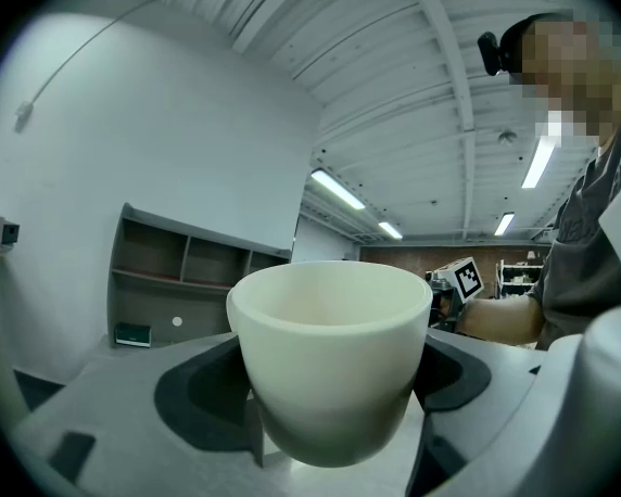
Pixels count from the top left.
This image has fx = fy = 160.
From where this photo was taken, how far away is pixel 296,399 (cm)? 6.7 cm
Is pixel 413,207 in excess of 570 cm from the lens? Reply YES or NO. NO
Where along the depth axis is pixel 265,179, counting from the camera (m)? 1.069 m
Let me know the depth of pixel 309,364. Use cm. 6.4 cm
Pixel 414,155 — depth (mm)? 1845 mm
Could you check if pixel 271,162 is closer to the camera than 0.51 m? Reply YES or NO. NO
